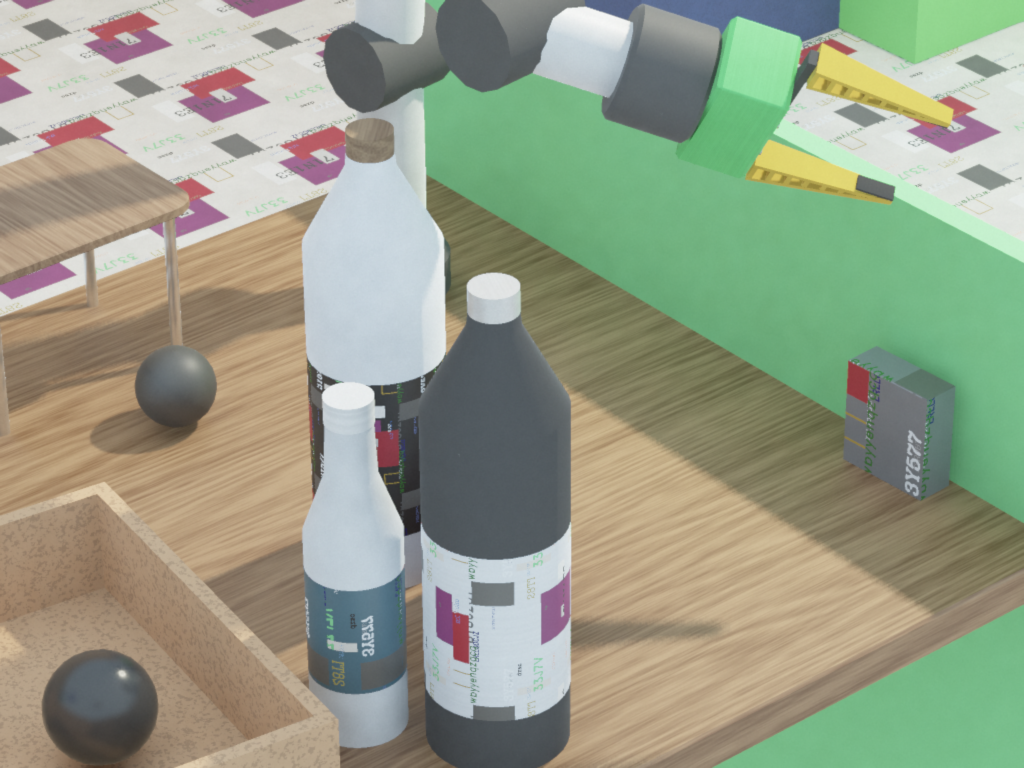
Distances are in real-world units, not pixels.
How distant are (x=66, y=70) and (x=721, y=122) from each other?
225.7 centimetres

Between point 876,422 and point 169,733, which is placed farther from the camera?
point 876,422

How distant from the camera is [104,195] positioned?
246.9 centimetres

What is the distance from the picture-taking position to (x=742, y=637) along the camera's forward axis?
2234 millimetres

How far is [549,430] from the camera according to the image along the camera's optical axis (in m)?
2.00

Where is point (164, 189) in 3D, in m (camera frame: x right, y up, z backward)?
(-0.243, 0.136, -2.476)

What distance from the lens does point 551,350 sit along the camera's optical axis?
2.54 metres

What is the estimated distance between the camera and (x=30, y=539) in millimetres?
2231

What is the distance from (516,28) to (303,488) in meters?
0.41

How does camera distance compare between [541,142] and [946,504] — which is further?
[541,142]

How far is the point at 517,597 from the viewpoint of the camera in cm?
205.0

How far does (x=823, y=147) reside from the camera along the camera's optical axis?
2395 millimetres

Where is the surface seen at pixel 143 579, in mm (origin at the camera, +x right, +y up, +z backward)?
(-231, -122, -2216)

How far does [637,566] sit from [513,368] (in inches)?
13.55

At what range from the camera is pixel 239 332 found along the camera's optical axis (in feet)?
8.41

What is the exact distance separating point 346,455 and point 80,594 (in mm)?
304

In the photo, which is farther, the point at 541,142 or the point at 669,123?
the point at 541,142
